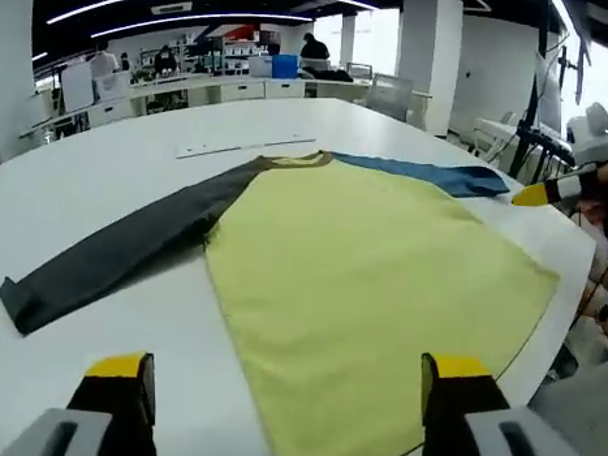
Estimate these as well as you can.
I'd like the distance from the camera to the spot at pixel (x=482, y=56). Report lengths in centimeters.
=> 321.7 cm
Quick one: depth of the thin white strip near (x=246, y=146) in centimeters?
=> 52.2 cm
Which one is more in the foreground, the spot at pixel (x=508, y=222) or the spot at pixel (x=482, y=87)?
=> the spot at pixel (x=508, y=222)
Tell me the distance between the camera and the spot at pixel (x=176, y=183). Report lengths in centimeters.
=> 37.9 cm
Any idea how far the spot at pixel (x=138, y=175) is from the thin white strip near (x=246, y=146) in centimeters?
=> 21.7 cm
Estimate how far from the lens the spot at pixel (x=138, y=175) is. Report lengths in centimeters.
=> 40.6 cm
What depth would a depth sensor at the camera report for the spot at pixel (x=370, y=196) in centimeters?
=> 36.2 cm
